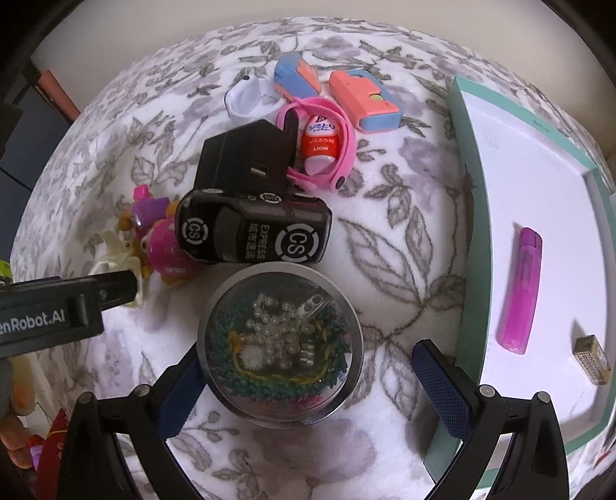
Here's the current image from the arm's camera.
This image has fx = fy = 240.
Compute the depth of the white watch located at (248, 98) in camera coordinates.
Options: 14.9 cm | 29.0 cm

14.9 cm

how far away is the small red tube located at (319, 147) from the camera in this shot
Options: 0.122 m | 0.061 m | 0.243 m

0.122 m

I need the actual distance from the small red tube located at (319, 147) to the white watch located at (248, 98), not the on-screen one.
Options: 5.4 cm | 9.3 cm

9.3 cm

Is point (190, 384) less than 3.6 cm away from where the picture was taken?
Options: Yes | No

No

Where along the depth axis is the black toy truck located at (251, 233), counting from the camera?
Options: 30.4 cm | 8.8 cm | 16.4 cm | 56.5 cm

8.8 cm

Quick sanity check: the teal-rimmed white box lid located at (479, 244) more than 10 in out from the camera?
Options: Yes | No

No

